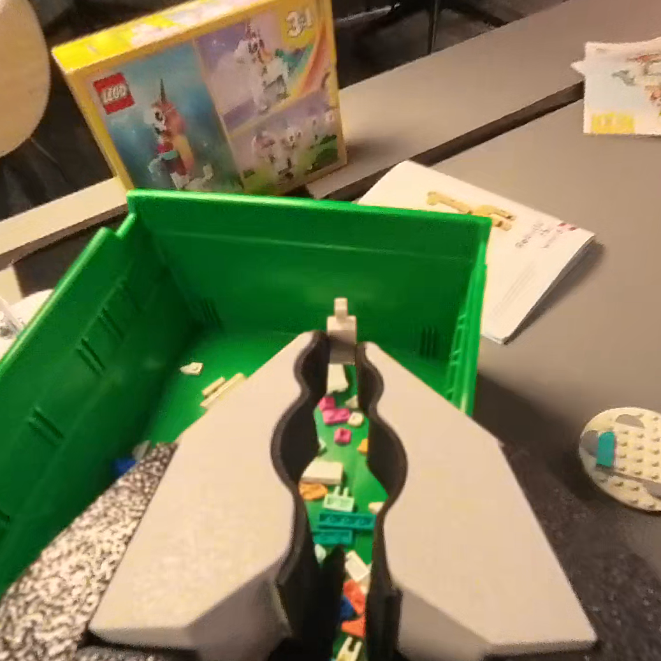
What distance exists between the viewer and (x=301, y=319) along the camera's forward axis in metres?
0.353

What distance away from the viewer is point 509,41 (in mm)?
630

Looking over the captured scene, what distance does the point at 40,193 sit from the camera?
1.014 m

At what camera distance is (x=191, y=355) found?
0.363m

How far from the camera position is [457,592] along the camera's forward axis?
0.212 ft

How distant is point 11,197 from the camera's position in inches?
74.28

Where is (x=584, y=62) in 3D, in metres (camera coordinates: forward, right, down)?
(0.571, 0.264, -0.266)

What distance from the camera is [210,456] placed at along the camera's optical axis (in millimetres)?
90

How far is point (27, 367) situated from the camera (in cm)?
24.8

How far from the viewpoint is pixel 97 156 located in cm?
205.3
